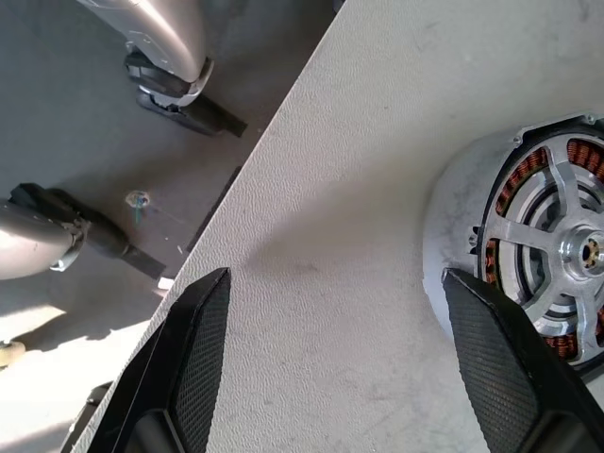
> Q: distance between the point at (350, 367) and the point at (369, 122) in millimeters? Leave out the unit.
83
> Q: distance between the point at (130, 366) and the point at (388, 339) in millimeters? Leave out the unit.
89
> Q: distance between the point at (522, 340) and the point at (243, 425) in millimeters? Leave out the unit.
83
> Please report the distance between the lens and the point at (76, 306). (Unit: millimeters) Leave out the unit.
753
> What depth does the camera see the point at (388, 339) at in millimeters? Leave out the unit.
130
